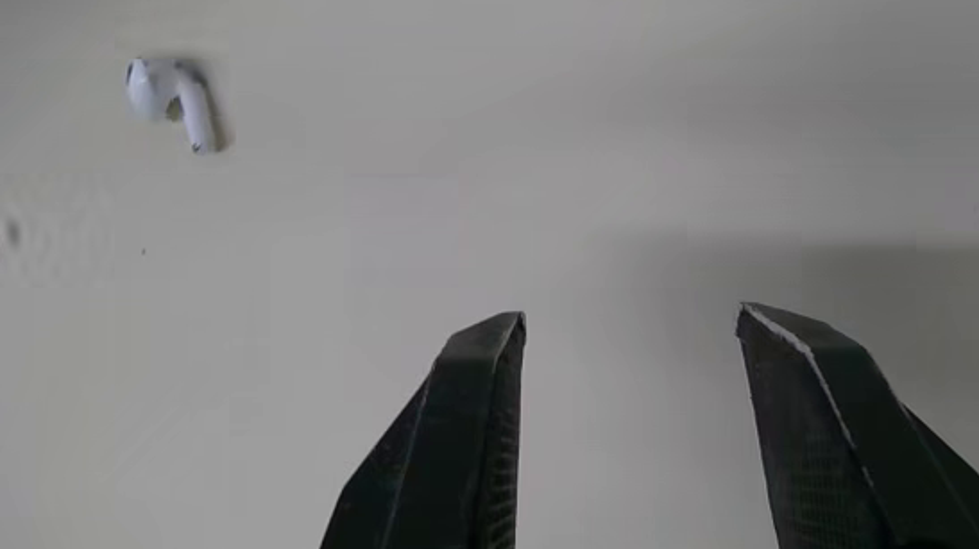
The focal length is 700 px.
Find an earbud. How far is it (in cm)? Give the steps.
Location: (156, 81)
Edges: (129, 67), (211, 122)
Size in pixels = √((211 - 129)² + (122 - 67)²) = 99 px
Real size ≈ 2.6 cm
Distance from the camera = focal length × real size / size in pixels = 700 × 2.6 / 99 = 18.4 cm
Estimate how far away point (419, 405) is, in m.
0.07
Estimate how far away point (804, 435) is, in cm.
7.4
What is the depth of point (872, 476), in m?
0.06
